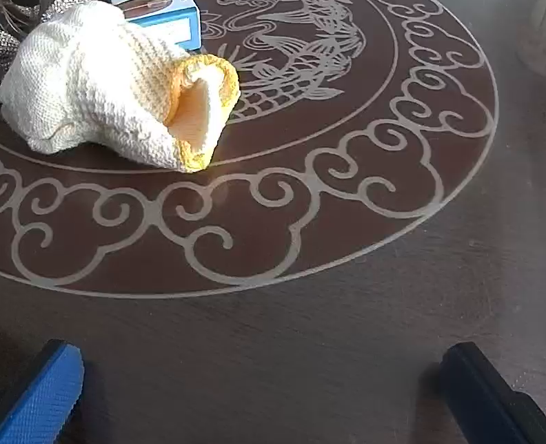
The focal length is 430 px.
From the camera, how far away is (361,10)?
0.238 metres

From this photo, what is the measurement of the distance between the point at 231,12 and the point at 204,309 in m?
0.185

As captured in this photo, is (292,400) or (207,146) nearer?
(292,400)

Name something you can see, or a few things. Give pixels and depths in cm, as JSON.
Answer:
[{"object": "round dark table", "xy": [390, 232], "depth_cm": 14.4}, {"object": "hat", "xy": [107, 87], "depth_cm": 14.0}]

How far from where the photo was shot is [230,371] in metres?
0.115

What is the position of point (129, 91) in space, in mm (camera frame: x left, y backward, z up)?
(53, -146, 49)

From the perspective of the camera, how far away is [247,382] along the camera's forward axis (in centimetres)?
11.4

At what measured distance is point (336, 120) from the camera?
17.6cm

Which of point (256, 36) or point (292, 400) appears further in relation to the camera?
point (256, 36)

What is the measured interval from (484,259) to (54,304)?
149 millimetres

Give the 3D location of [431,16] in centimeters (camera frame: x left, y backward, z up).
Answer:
(-10.5, -24.2, 13.5)

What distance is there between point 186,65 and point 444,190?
110 millimetres

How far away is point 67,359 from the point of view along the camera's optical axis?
0.329ft

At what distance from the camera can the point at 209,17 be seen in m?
0.227

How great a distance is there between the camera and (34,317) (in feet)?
0.397

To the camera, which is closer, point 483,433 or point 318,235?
point 483,433

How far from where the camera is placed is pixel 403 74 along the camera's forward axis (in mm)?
199
